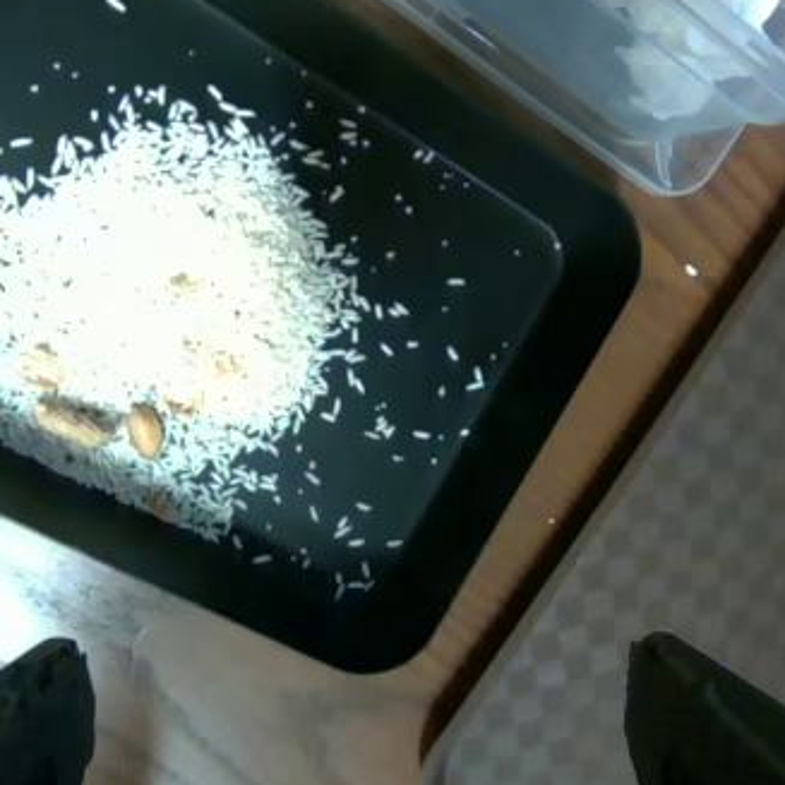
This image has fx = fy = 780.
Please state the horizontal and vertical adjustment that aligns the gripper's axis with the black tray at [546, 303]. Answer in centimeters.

You'd move 7.5 cm to the right and 2.6 cm down.

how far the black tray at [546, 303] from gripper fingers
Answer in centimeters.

23.0 cm, roughly.

